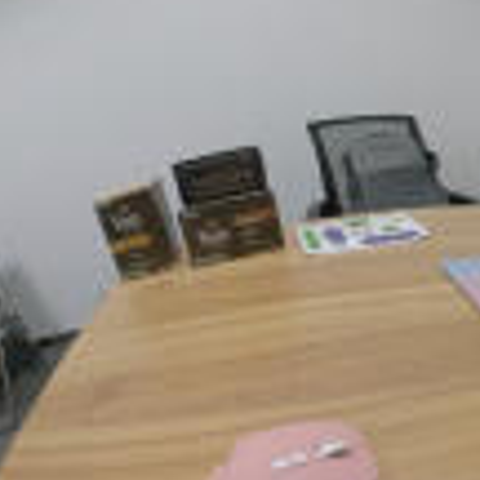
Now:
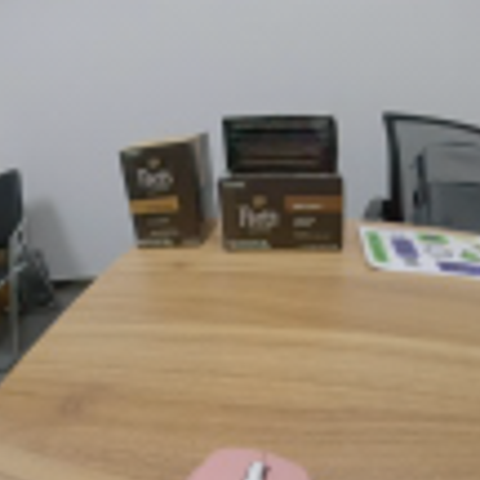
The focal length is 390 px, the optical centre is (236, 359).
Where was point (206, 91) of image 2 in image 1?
[144, 135]
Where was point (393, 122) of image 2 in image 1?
[317, 130]
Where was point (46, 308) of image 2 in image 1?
[33, 367]
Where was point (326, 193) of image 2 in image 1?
[263, 206]
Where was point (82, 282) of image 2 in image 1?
[64, 336]
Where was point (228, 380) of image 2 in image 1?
[217, 348]
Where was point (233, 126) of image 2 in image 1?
[181, 169]
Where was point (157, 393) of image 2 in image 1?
[168, 368]
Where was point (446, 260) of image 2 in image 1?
[369, 235]
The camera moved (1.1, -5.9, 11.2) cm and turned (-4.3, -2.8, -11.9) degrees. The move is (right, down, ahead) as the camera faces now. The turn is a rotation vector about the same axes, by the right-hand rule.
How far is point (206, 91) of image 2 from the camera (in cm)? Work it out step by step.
In image 1: (144, 135)
Lens distortion: too large to triangulate
Depth ≈ 138.1 cm
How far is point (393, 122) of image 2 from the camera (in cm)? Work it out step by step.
In image 1: (317, 130)
Lens distortion: too large to triangulate
Depth ≈ 100.1 cm
